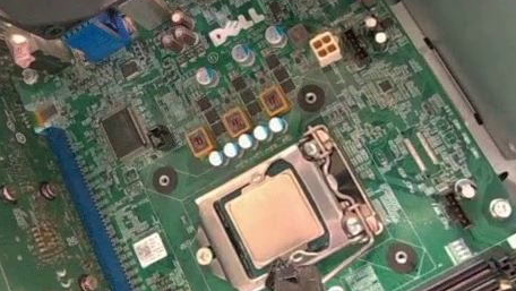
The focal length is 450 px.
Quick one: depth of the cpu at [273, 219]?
Approximately 19.0 centimeters.
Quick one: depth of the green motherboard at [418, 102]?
Approximately 19.4 centimeters.
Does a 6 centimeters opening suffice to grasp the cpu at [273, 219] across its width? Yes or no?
Yes.
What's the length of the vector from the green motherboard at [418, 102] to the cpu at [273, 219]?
Approximately 8.0 centimeters.
